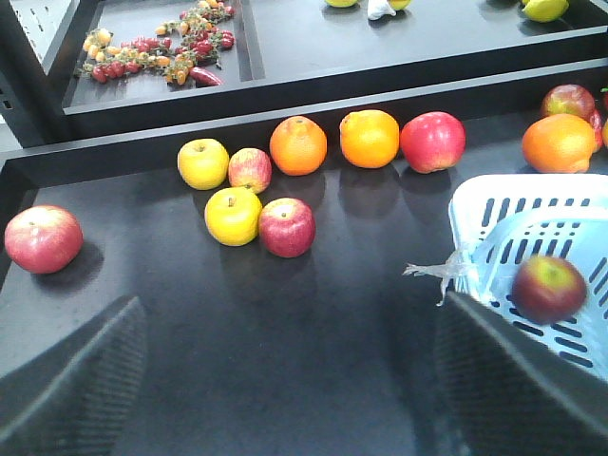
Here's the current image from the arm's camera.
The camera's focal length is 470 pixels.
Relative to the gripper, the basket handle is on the right.
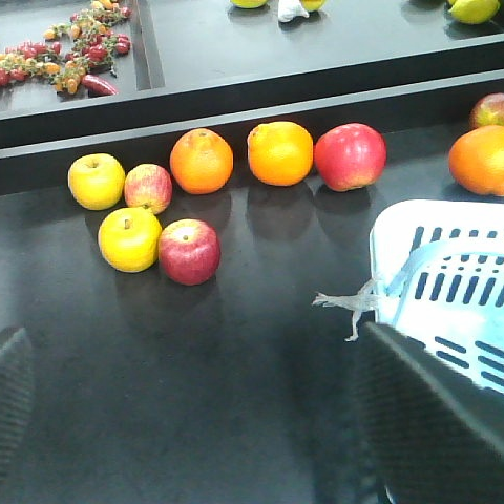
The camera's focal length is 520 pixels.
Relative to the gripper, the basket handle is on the right.
